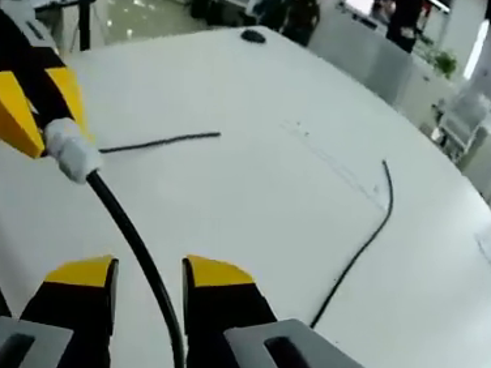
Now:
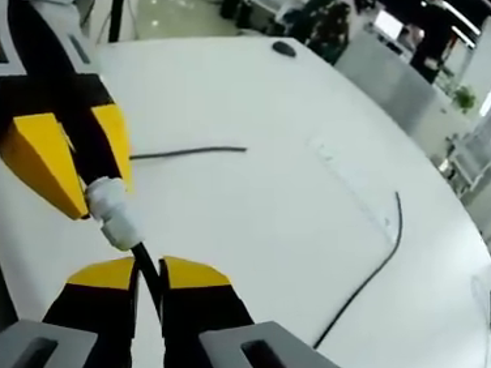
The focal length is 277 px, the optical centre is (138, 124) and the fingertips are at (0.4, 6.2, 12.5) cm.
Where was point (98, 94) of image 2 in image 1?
[51, 60]
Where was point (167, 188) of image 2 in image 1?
[146, 176]
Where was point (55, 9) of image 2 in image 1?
[11, 3]
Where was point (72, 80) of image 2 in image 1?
[29, 50]
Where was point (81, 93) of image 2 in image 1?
[37, 60]
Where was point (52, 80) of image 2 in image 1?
[11, 50]
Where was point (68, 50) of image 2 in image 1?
[24, 30]
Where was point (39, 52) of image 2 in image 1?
out of view
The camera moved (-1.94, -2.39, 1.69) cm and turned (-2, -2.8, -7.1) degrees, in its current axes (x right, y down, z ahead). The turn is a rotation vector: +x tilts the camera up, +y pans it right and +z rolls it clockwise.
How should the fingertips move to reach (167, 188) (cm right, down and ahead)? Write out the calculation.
Same point in image 1: (146, 176)
Lens distortion: small
Corrected for the turn = (146, 176) rotated by (2, 2.8, 7.1) degrees = (154, 168)
Shift in y = 168 - 188 = -20 px
Pixels from centre = 168 - 124 = 44 px
Depth = (focal length * move down - pixels from centre * move ahead) / shift = (277 * (-2.39) - 44 * 1.69) / (-20) = (-662.03 - 74.36) / (-20) = -736.39 / (-20) = 36.8 cm
Right of the camera: about 3.9 cm
Down from the camera: about 8.7 cm
From the fingertips = (right, down, depth) - fingertips = (3.9, 8.7, 36.8) - (0.4, 6.2, 12.5) = (3.5, 2.5, 24.3) cm
If I closed now, would that point be between the fingertips? no
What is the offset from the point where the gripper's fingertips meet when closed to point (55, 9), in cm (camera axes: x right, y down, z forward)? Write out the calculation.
Same point in image 1: (11, 3)
Lens distortion: too large to triangulate
Estimated depth: about 14.8 cm
Right of the camera: about -4.9 cm
Down from the camera: about -6.8 cm
From the fingertips = (right, down, depth) - fingertips = (-4.9, -6.8, 14.8) - (0.4, 6.2, 12.5) = (-5.3, -13.0, 2.3) cm
If I closed now, would that point be between the fingertips? no
